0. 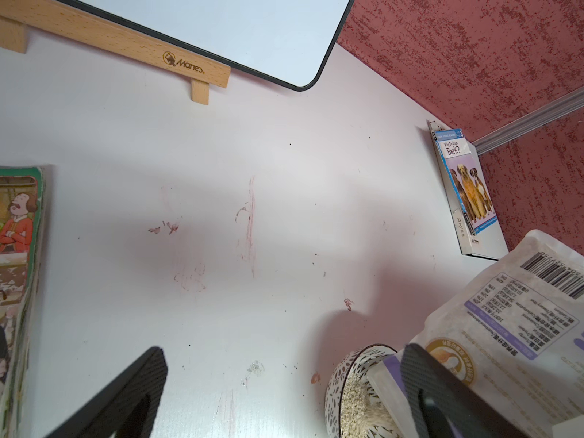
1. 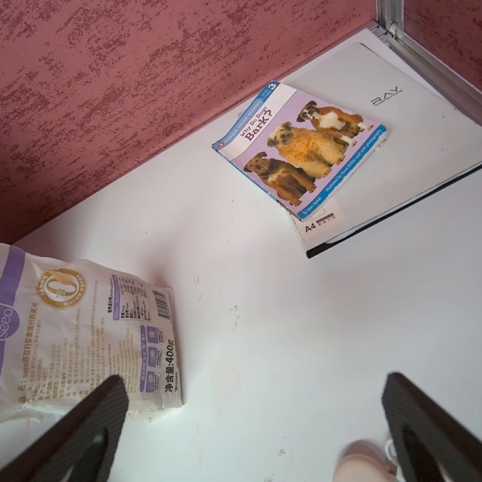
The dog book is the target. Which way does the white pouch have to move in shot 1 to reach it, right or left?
Right.
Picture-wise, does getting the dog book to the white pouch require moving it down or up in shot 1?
Down.
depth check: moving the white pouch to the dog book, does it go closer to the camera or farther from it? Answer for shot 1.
Farther.
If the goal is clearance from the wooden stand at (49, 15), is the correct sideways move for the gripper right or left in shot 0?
Right.
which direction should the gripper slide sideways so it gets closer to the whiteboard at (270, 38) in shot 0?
Left.
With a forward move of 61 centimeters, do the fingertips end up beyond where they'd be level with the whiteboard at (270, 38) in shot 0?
Yep.
